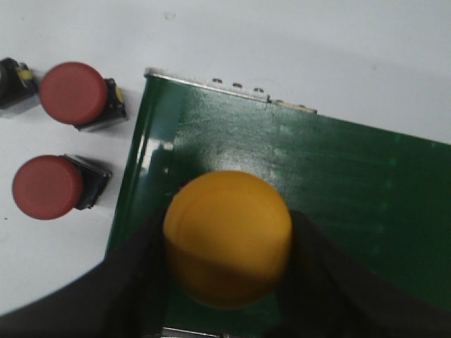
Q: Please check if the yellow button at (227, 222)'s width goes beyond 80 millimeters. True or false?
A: false
